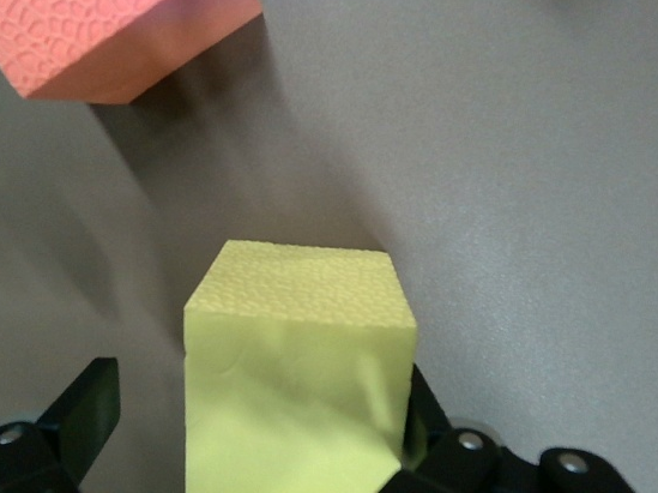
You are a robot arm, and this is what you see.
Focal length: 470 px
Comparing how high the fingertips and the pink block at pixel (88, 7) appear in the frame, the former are lower.
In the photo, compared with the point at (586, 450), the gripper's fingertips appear higher.
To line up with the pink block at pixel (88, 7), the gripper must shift left.
